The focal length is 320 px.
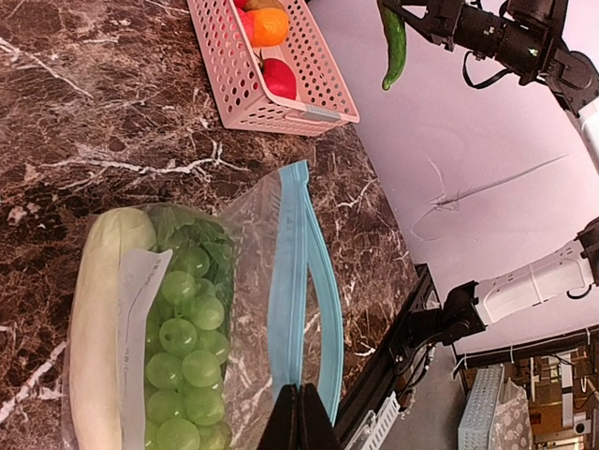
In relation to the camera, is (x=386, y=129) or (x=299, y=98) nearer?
(x=299, y=98)

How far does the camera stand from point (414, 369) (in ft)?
1.691

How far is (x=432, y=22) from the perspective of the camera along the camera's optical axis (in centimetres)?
29.4

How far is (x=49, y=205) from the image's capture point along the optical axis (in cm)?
19.8

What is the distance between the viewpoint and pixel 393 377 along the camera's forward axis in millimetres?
470

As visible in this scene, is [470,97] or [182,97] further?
[470,97]

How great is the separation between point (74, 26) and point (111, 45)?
5.0cm

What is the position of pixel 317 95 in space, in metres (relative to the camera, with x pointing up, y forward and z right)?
(0.211, 0.489, 0.042)

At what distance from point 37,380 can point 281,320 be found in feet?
0.640

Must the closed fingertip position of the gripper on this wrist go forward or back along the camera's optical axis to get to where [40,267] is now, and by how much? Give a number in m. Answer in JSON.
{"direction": "forward", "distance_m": 0.089}

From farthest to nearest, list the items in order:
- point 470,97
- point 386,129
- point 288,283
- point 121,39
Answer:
point 386,129 > point 470,97 > point 121,39 > point 288,283

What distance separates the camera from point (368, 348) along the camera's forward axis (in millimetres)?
444

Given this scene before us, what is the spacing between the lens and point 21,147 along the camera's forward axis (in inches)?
7.38

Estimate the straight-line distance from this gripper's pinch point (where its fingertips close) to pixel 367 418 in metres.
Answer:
0.382

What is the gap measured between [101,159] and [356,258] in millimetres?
379

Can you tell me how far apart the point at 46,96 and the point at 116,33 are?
0.407ft

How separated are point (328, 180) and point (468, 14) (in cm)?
31.7

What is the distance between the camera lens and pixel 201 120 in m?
0.341

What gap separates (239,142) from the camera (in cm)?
37.6

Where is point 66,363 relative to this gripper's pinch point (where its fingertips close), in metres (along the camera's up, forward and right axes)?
(-0.043, 0.083, -0.162)

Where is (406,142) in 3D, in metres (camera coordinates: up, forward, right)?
(0.185, 0.664, 0.255)

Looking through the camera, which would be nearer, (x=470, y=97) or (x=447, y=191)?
(x=470, y=97)

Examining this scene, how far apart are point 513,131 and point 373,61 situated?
341mm

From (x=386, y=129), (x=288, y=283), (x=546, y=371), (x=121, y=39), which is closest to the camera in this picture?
(x=288, y=283)

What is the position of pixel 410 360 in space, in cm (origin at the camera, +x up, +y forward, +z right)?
(-23.5, 50.3, 20.8)

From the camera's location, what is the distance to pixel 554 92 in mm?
277

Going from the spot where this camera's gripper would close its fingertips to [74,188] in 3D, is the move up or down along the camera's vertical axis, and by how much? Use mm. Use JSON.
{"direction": "up", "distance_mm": 84}
